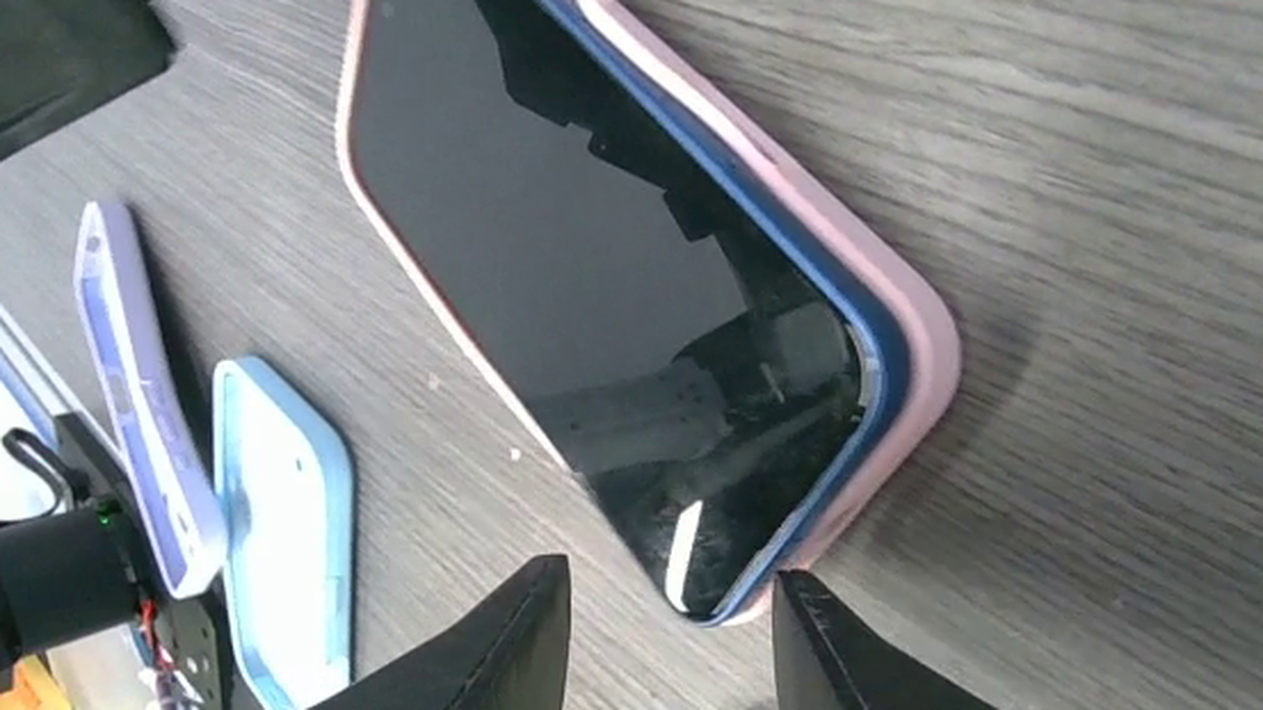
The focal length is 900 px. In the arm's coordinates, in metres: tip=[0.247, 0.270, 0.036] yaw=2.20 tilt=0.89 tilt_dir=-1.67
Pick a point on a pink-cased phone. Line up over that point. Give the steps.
Pink-cased phone: pixel (921, 316)
Spot straight below the gripper: (711, 568)
Gap right in the image ~ 0.032 m
Gap up in the image ~ 0.047 m
Image right, in the arm's axes = (cos(yaw), sin(yaw)) = (cos(2.20), sin(2.20)) = (-0.589, 0.808)
Image up, in the arm's axes = (-sin(yaw), cos(yaw)) = (-0.808, -0.589)
Move = gap right * image right + gap up * image up = 0.032 * (-0.589, 0.808) + 0.047 * (-0.808, -0.589) = (-0.057, -0.002) m
Goal = tip + move = (0.247, 0.270) + (-0.057, -0.002) = (0.190, 0.268) m
Distance to move = sqrt((-0.057)**2 + (-0.002)**2) = 0.057 m
Already lined up (within 0.02 m)? 0.057 >= 0.02, so no
